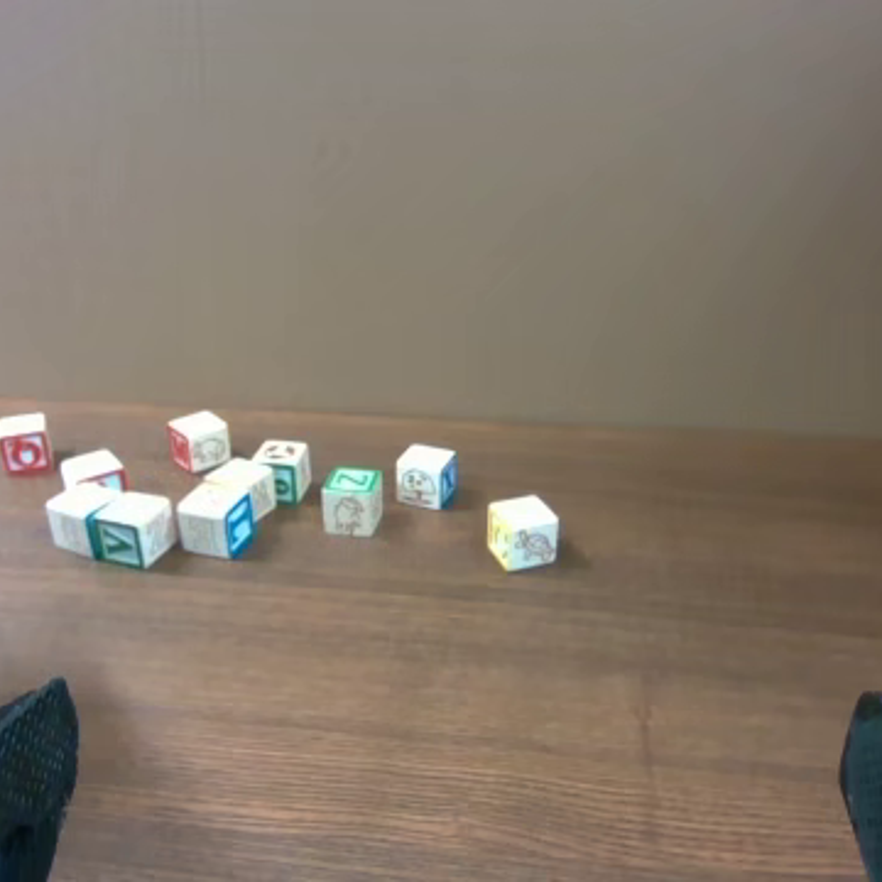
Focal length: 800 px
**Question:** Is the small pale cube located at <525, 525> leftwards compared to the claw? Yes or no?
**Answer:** no

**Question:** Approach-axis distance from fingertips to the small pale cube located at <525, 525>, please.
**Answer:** Something like 31 cm.

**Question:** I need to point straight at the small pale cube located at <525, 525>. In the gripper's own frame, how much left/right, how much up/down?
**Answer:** Move the gripper 3 cm to the right and 16 cm down.

